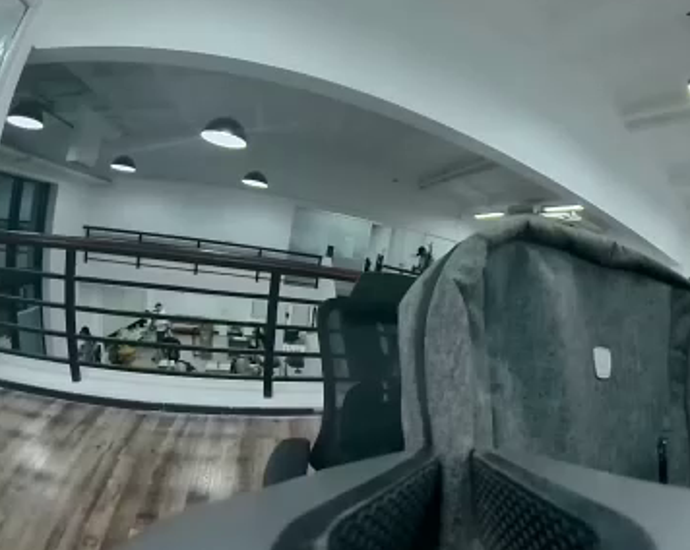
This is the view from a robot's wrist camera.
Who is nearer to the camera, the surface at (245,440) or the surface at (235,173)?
surface at (245,440)
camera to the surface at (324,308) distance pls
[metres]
0.99
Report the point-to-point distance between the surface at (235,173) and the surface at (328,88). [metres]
5.10
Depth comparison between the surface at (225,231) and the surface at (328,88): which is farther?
surface at (225,231)
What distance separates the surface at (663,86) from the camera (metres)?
1.42
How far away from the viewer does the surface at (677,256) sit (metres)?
2.60
